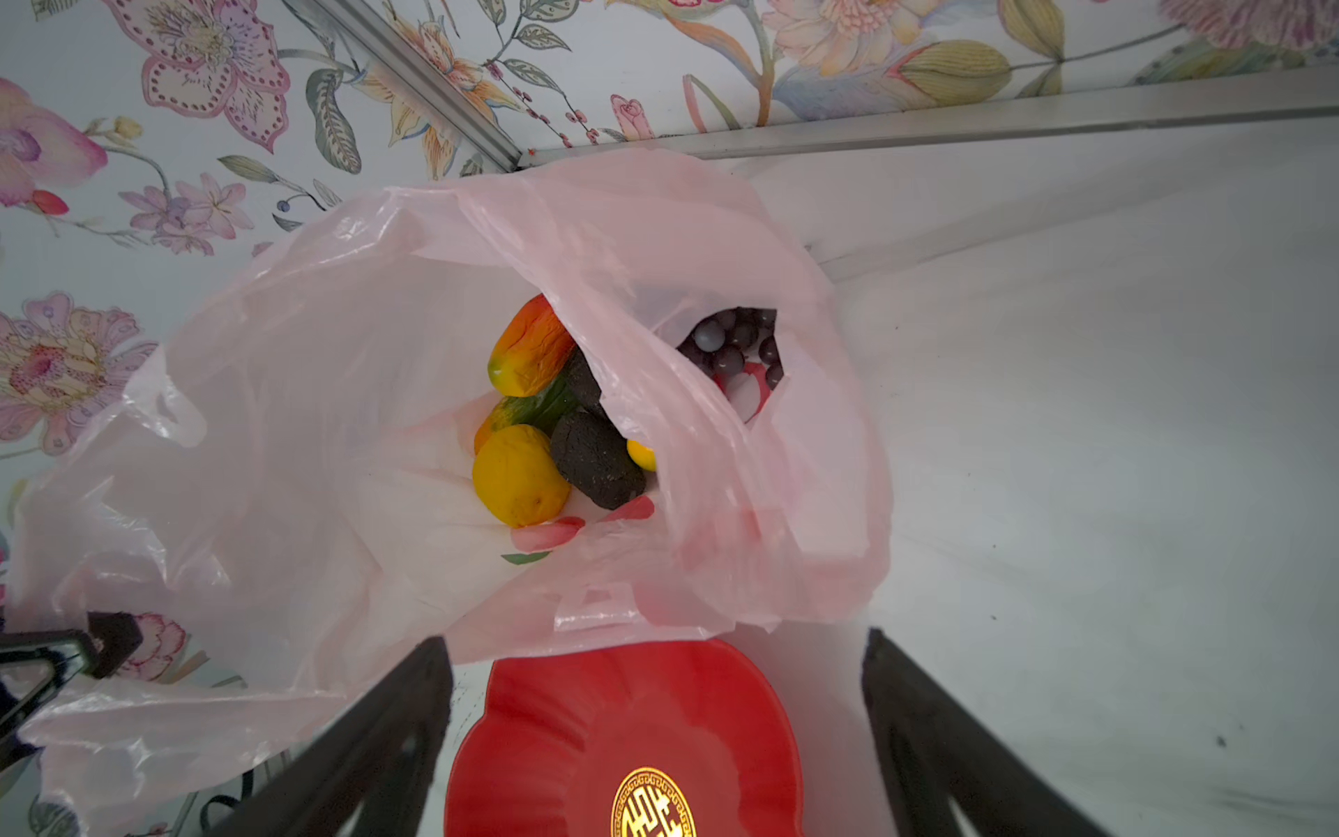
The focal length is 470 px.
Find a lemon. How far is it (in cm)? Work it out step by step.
Pixel: (523, 489)
Edges: (496, 432), (539, 522)
Apparent size = sqrt((539 - 496)^2 + (522 - 432)^2) = 100 px
Actual size ≈ 7.6 cm
Distance = focal length * actual size / apparent size = 470 * 7.6 / 100 = 35.7 cm
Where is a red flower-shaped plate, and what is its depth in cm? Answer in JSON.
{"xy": [634, 739], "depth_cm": 29.4}
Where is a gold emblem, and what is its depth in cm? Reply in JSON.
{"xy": [653, 812], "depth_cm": 27.5}
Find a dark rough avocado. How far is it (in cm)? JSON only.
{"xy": [588, 448], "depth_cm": 33.4}
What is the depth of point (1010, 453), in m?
0.229
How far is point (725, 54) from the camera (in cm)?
37.8
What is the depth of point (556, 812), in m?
0.304
